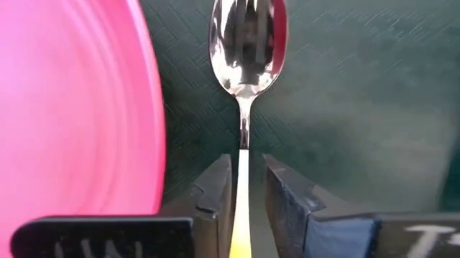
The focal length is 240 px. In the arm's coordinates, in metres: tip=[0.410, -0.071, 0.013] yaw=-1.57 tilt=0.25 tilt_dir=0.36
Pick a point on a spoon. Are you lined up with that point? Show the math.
Spoon: at (244, 43)
Where the gripper would land: (251, 162)
Error right in the image ≈ -0.004 m
Error up in the image ≈ 0.057 m
Image right, in the arm's axes = (cos(yaw), sin(yaw)) = (cos(-1.57), sin(-1.57)) = (0.001, -1.000)
Image up, in the arm's axes = (-sin(yaw), cos(yaw)) = (1.000, 0.001)
Move = error right × image right + error up × image up = -0.004 × (0.001, -1.000) + 0.057 × (1.000, 0.001) = (0.057, 0.004) m
New position = tip + move = (0.410, -0.071) + (0.057, 0.004) = (0.467, -0.067) m
Length of the move = √(0.057² + 0.004²) = 0.057 m
Lined up (within 0.02 m)? 0.057 ≥ 0.02, so no
